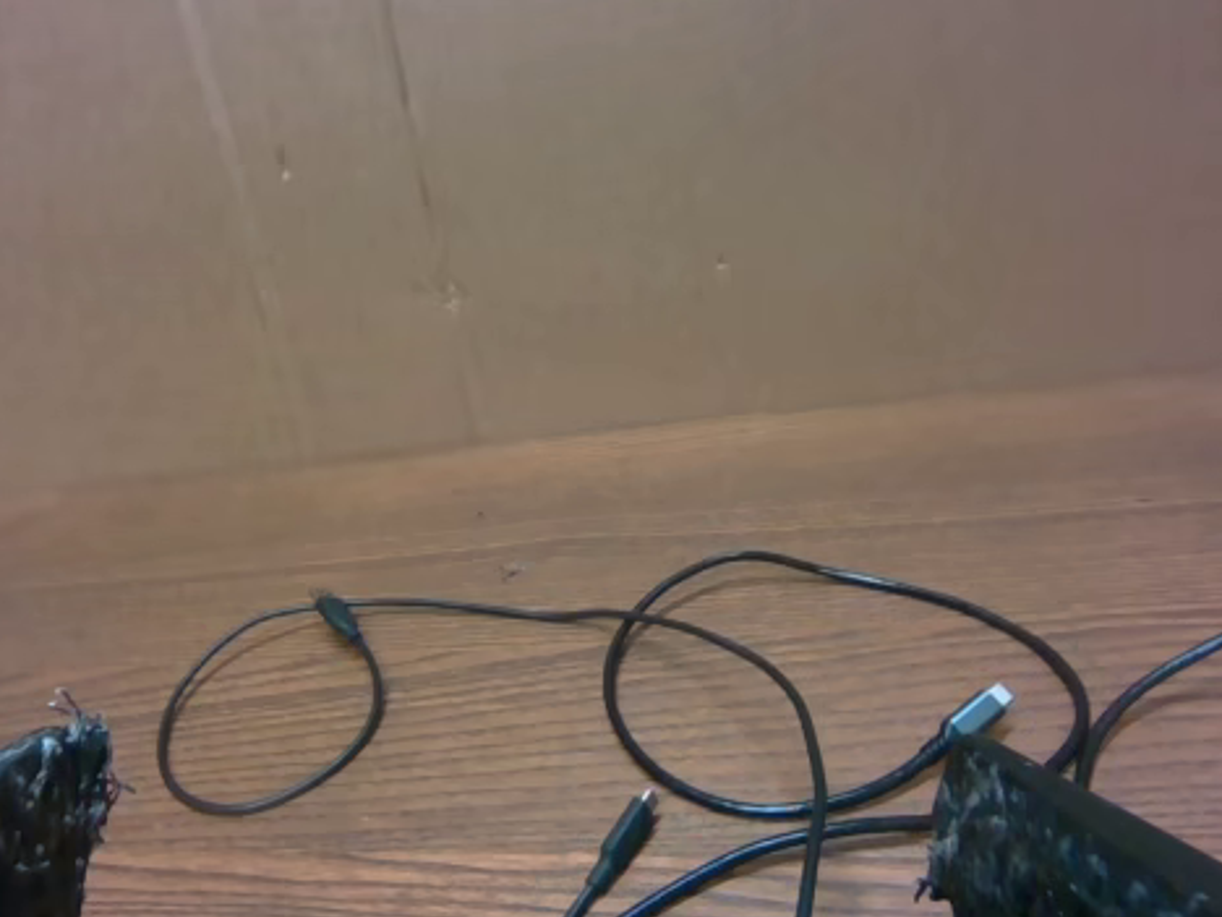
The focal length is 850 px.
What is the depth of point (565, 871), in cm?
29.8
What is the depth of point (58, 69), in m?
0.595
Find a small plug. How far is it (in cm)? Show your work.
Position in the image: (980, 714)
Endpoints: (947, 738), (1008, 692)
Apparent size = sqrt((1008 - 947)^2 + (738 - 692)^2) = 76 px
Real size ≈ 2.9 cm
Distance = focal length * real size / apparent size = 850 * 2.9 / 76 = 32.4 cm
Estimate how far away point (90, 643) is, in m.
0.501
